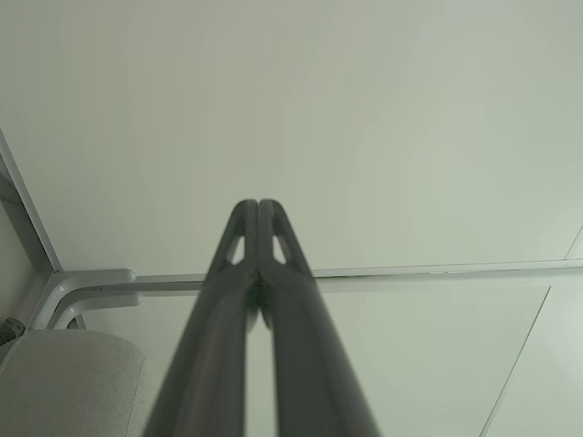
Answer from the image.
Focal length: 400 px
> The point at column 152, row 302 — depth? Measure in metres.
0.979
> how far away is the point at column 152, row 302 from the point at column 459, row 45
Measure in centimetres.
85.6
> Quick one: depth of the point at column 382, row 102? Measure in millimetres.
689
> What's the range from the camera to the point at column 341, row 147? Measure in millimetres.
741
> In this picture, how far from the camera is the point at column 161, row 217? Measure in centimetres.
81.3
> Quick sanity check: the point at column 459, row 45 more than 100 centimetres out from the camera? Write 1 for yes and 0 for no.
0
